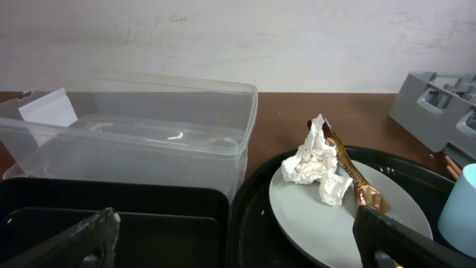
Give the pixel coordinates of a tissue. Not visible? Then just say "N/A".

(316,161)

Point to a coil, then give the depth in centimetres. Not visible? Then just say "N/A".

N/A

